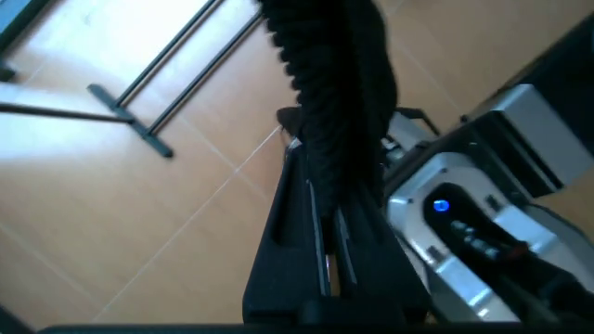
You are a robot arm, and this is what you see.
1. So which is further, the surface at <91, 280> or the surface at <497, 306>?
the surface at <91, 280>
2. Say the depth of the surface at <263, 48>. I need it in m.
1.20 m
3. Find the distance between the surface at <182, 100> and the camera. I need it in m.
1.20 m
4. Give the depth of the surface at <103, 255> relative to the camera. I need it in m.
1.24 m
